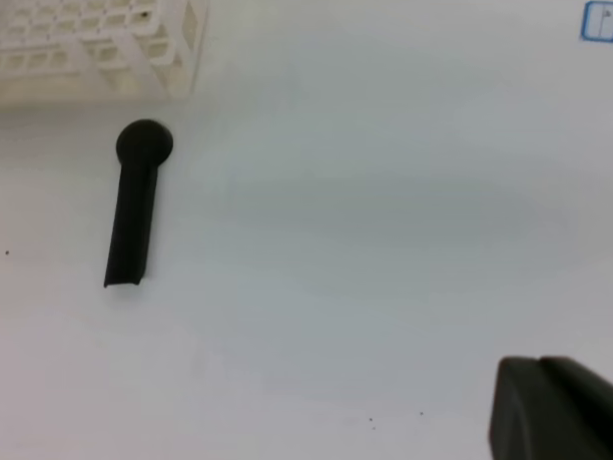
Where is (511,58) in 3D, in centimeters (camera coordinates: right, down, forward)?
(14.6, -12.2, 44.4)

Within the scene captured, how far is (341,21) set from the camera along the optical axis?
0.480 metres

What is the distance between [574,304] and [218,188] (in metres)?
0.241

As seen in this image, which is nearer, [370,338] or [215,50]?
[370,338]

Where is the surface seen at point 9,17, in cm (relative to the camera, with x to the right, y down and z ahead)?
(-21.7, -15.5, 44.6)

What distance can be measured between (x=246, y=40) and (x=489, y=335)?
28.9 cm

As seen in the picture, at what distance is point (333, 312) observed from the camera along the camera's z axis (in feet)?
1.251

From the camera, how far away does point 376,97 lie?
1.463 feet

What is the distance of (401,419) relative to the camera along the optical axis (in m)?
0.349

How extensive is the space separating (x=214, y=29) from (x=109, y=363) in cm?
27.4

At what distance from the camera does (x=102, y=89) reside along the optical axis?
1.522 ft

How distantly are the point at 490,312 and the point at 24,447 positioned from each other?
0.968 ft

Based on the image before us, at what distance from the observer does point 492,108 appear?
429 mm

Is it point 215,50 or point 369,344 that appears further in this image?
point 215,50

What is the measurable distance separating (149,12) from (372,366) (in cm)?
27.6

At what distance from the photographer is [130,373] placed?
0.381 meters

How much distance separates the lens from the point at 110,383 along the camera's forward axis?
0.380 metres

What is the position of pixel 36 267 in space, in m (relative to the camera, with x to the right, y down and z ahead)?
(-0.188, 0.026, 0.421)

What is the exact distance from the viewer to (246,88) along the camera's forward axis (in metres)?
0.465

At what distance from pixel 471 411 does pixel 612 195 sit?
0.165 meters

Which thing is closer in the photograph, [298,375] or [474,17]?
[298,375]
